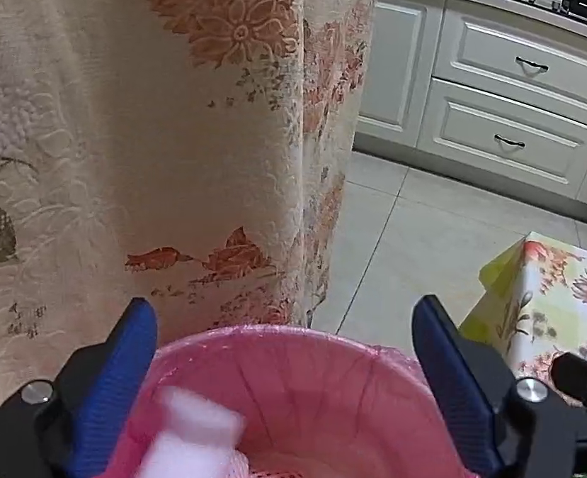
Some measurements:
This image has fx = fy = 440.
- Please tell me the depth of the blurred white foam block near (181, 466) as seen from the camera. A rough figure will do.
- 254mm
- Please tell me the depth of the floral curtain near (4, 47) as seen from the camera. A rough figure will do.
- 112mm
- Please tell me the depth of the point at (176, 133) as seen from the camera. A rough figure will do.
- 200mm
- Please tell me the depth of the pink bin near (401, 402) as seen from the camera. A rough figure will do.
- 273mm
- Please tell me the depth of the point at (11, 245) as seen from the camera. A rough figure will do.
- 147mm
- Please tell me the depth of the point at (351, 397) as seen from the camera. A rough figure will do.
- 306mm
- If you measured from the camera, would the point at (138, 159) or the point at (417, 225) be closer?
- the point at (138, 159)
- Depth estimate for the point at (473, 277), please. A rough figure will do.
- 1320mm
